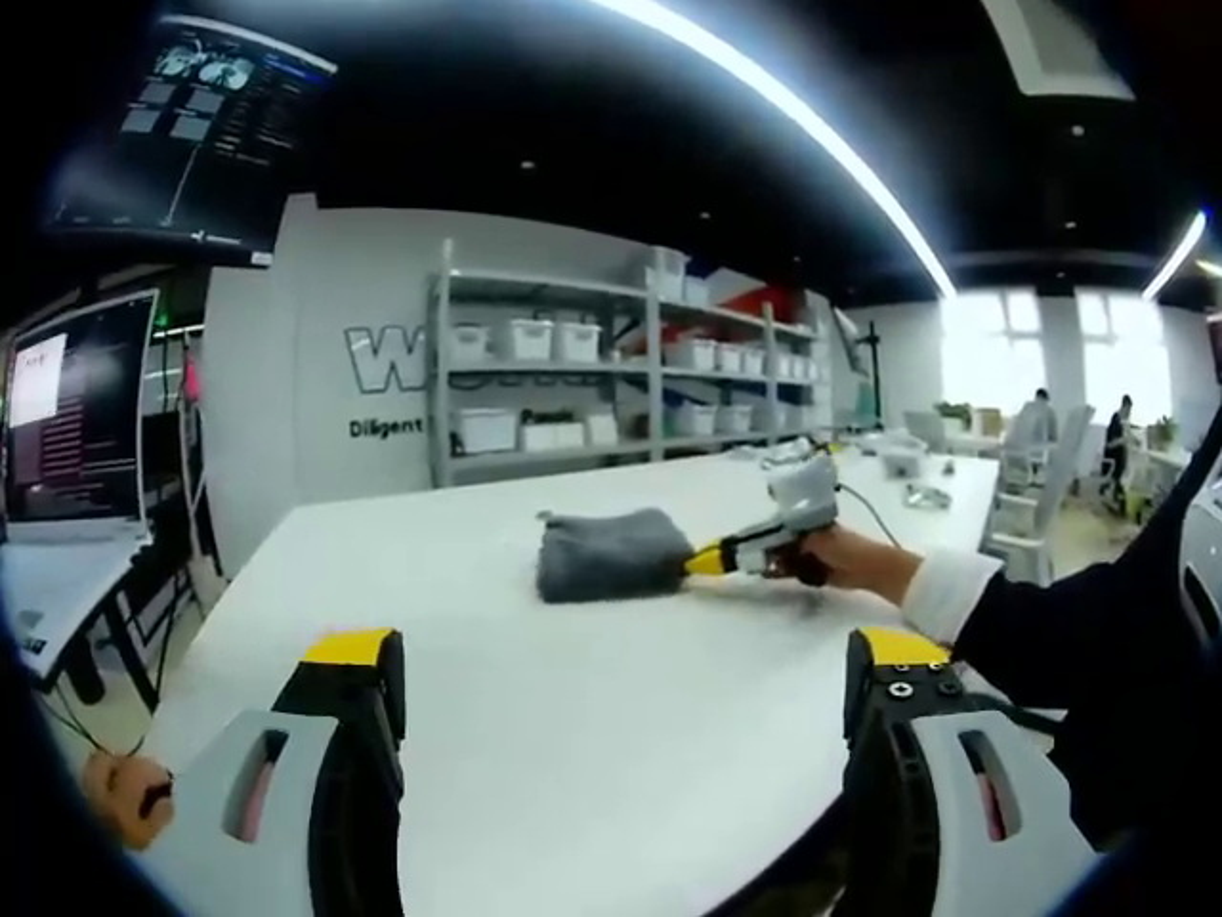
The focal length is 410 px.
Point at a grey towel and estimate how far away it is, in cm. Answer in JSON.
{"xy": [631, 554], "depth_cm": 47.3}
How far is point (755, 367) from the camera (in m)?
3.747
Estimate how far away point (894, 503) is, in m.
0.789
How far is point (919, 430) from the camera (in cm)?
247.0
